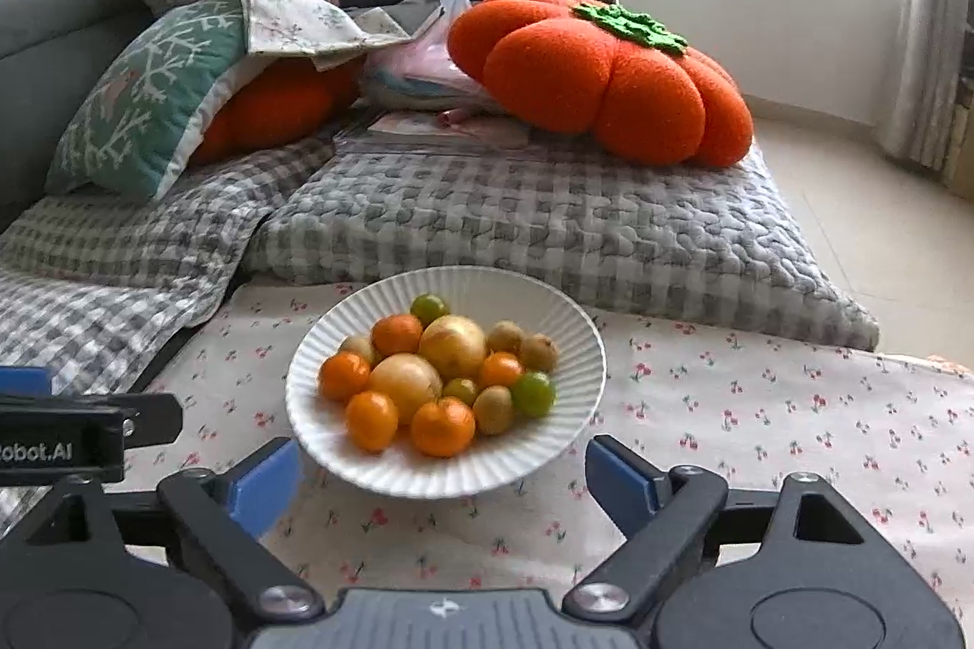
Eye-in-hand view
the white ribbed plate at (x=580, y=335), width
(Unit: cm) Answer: My estimate is 20.6 cm.
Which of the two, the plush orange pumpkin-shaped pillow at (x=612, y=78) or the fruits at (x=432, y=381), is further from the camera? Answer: It's the plush orange pumpkin-shaped pillow.
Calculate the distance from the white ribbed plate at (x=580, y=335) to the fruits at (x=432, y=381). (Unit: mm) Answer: 106 mm
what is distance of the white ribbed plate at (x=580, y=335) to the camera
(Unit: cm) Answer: About 35.5 cm.
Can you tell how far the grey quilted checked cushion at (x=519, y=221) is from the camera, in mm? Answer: It's roughly 447 mm from the lens.
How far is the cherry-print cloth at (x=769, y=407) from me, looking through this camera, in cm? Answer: Around 33.6 cm.
